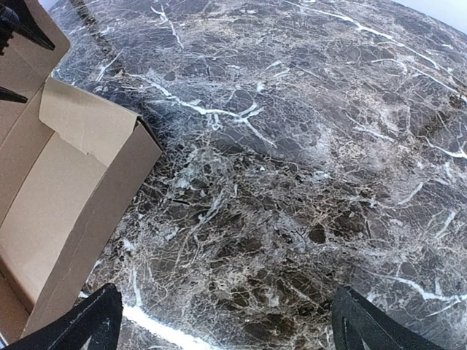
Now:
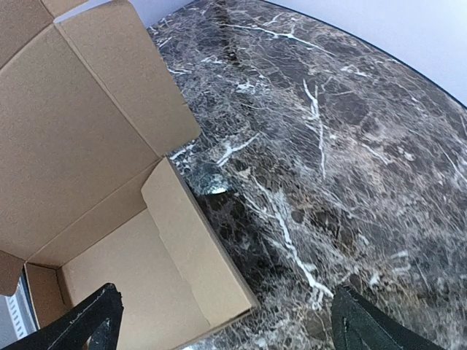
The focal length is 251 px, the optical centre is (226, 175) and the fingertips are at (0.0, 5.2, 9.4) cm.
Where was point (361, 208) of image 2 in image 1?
[222, 51]
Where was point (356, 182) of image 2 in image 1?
[211, 39]
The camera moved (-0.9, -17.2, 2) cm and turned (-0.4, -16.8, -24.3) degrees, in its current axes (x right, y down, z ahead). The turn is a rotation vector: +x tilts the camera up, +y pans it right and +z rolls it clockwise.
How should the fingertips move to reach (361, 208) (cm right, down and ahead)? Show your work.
Same point in image 1: (222, 51)
Lens distortion: too large to triangulate
Estimated depth ≈ 25.8 cm
Right of the camera ≈ 15.5 cm
Down from the camera ≈ 3.8 cm
Offset = (right, down, depth) - fingertips = (15.5, 3.8, 25.8) - (0.0, 5.2, 9.4) = (15.5, -1.4, 16.4) cm
Between the fingers? no
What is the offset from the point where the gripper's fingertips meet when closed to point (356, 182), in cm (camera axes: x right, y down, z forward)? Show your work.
Same point in image 1: (211, 39)
Lens distortion: too large to triangulate
Estimated depth ≈ 27.2 cm
Right of the camera ≈ 15.5 cm
Down from the camera ≈ 0.8 cm
Offset = (right, down, depth) - fingertips = (15.5, 0.8, 27.2) - (0.0, 5.2, 9.4) = (15.5, -4.4, 17.8) cm
Between the fingers? no
